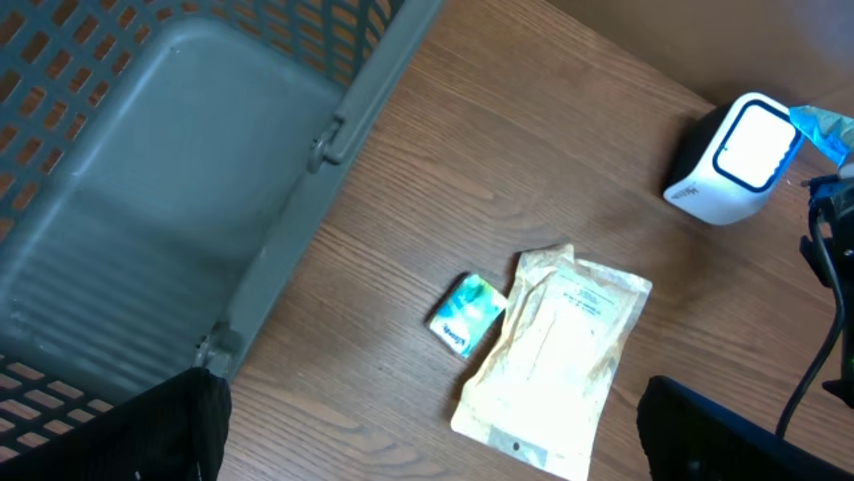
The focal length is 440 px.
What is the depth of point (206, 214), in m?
0.42
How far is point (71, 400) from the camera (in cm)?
34.6
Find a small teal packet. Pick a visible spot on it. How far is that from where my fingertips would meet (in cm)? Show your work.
Where the fingertips would meet: at (424, 395), depth ≈ 9.5 cm
Small teal packet: at (473, 306), depth ≈ 44.0 cm
Ahead = object depth - fingertip depth = 44.0 - 9.5 = 34.5 cm
Right of the fingertips ≈ 4.6 cm
Down from the fingertips ≈ 3.2 cm
Distance = √(ahead² + right² + down²) = √(34.5² + 4.6² + 3.2²) = 35.0 cm
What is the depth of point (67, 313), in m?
0.39
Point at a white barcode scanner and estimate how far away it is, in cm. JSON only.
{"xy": [739, 147], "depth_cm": 45.9}
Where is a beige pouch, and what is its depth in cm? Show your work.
Location: (535, 393)
Opposite edges: (516, 455), (592, 263)
Size in the image = √((592 - 516)² + (455 - 263)²) = 206 px
Physical size ≈ 21.8 cm
Distance from the camera = focal length · physical size / size in the image = 440 · 21.8 / 206 = 46.6 cm
